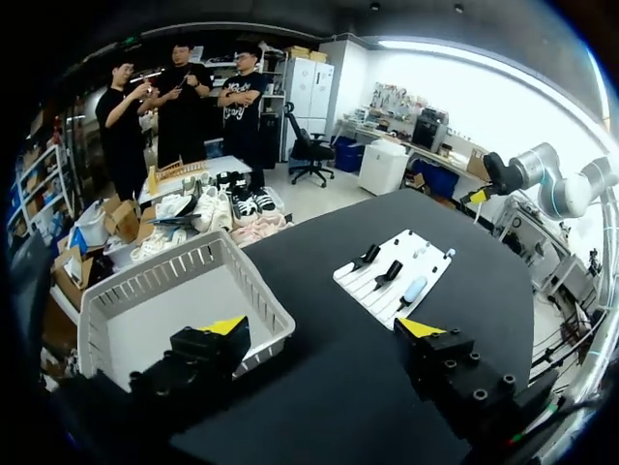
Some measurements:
Of the point at column 483, row 257 and the point at column 301, row 79, the one nearer the lens is the point at column 483, row 257.
The distance between the lens and the point at column 350, row 361 is 263 millimetres.
Relative to the camera, the point at column 478, row 264 sits at a depth of 479 millimetres.
A string stretched from the point at column 478, row 264 to the point at column 350, row 361 would measure 486 millimetres.
The camera's distance to the point at column 274, row 121 comes out to 2736 millimetres.
